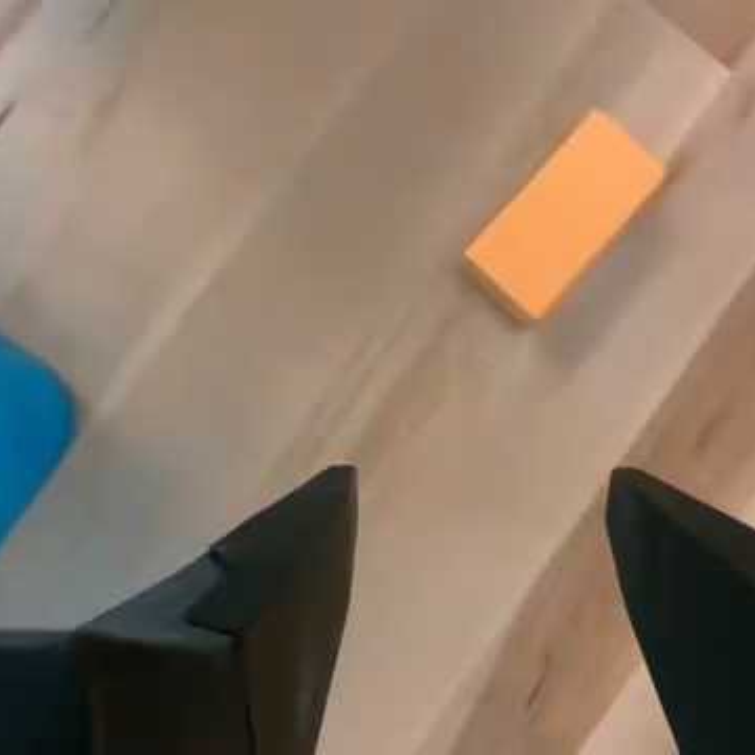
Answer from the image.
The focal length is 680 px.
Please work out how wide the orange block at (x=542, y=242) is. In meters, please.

0.03 meters

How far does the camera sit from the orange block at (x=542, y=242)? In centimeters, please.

20 centimeters

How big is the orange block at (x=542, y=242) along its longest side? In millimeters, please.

61 millimeters

